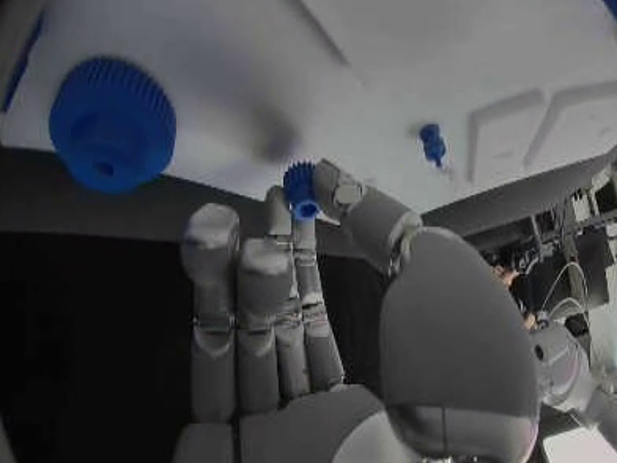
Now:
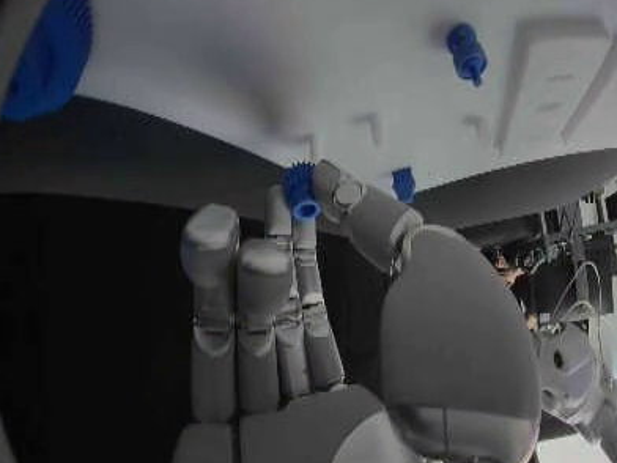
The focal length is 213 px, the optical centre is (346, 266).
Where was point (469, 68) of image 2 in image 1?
[434, 156]
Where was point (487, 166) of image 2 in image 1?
[464, 195]
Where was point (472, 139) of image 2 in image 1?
[447, 181]
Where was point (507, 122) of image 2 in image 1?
[472, 168]
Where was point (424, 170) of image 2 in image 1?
[411, 205]
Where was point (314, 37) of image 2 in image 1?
[330, 144]
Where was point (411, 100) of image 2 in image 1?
[396, 167]
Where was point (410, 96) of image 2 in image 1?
[395, 166]
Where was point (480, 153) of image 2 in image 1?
[456, 188]
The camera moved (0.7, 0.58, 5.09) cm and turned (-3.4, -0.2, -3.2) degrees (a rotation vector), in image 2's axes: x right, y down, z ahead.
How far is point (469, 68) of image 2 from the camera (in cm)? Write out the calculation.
In image 1: (434, 156)
Lens distortion: too large to triangulate
Depth ≈ 6.2 cm
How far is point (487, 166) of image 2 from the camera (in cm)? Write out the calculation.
In image 1: (464, 195)
Lens distortion: too large to triangulate
Depth ≈ 18.6 cm
